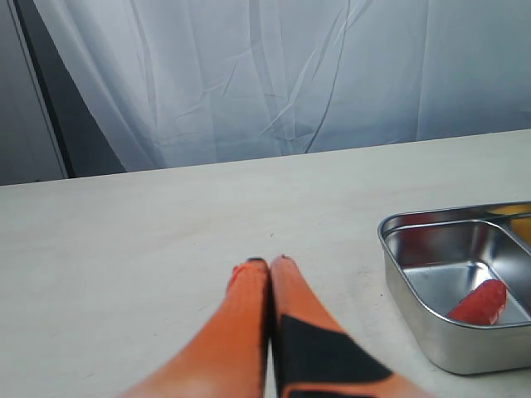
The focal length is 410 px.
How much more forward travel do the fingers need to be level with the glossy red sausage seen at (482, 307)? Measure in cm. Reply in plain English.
Measured along the approach axis, the fingertips are short of the glossy red sausage seen at (482, 307) by 18.5 centimetres.
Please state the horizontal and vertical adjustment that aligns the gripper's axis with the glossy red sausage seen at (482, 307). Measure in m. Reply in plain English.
The sideways and vertical offset from the gripper's axis to the glossy red sausage seen at (482, 307) is 0.180 metres to the right and 0.148 metres down.
